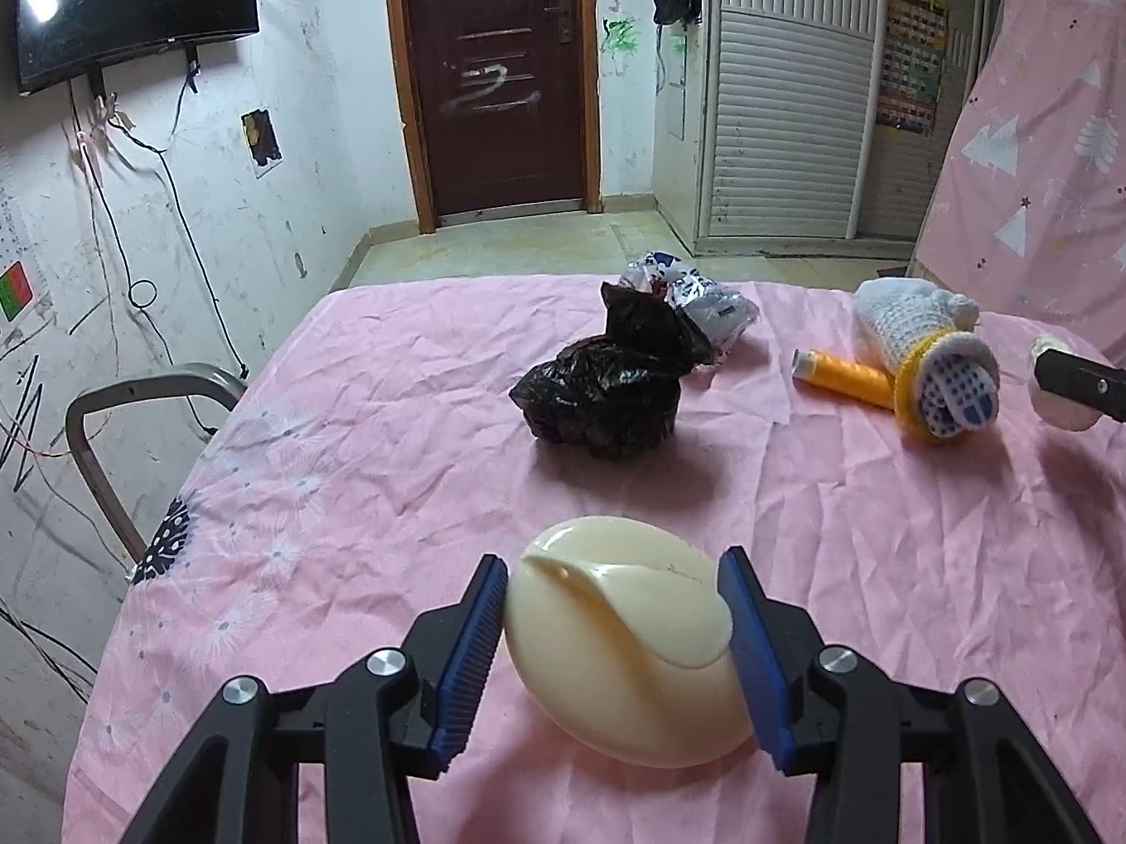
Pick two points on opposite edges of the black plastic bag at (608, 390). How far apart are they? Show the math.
Actual span ~ 6.3 cm
Edges: (563, 443), (679, 309)
Span in pixels = sqrt((679 - 563)**2 + (443 - 309)**2) = 177 px
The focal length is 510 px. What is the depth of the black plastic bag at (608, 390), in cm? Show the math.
Distance from the camera = focal length * actual span / span in pixels = 510 * 6.3 / 177 = 18.2 cm
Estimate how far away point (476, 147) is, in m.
2.05
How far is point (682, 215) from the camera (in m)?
2.01
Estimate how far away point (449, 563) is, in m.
0.16
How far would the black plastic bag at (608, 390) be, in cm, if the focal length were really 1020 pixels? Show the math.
Distance from the camera = focal length * actual span / span in pixels = 1020 * 6.3 / 177 = 36.3 cm
